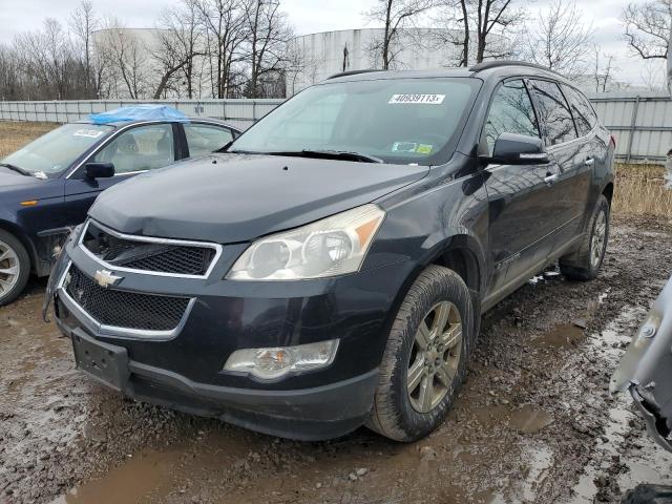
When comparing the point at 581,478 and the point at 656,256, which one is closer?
the point at 581,478

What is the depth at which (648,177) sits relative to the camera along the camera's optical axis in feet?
44.5

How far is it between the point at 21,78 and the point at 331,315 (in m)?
73.9

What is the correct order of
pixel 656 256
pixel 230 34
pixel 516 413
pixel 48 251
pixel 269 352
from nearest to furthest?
pixel 269 352 < pixel 516 413 < pixel 48 251 < pixel 656 256 < pixel 230 34

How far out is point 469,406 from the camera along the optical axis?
2.92m

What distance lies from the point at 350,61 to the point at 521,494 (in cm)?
4606

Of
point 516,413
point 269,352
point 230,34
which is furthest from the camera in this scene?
point 230,34

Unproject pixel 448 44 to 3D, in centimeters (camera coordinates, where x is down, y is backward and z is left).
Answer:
(-1206, -3102, -656)

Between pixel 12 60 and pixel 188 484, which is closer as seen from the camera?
pixel 188 484

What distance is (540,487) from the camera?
2307 mm

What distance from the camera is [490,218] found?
2949 mm

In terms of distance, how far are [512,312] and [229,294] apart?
2997mm

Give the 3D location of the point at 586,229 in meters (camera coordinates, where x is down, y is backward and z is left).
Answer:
(-0.20, -4.77, -2.24)

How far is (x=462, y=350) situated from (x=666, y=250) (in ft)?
16.7

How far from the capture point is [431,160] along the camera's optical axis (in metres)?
2.81

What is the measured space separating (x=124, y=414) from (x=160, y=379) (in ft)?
2.88

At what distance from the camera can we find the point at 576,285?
16.7ft

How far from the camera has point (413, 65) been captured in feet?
127

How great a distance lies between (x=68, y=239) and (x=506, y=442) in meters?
2.49

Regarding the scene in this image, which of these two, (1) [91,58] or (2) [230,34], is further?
(1) [91,58]

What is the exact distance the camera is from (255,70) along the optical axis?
128 feet

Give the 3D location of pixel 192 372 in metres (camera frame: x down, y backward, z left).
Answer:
(0.47, -2.07, 0.56)

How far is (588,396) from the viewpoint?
3.07 m
